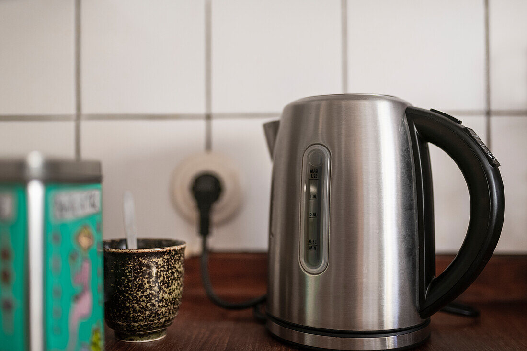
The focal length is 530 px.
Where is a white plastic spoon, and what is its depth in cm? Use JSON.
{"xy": [130, 220], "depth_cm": 50.0}
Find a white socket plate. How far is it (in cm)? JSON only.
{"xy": [214, 168], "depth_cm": 60.1}
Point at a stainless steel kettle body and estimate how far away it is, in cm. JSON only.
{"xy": [368, 220], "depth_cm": 43.4}
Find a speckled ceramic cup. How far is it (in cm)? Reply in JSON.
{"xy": [142, 287], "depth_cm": 45.2}
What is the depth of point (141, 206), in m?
0.615
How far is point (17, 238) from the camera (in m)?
0.339
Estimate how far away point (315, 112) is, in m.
0.453
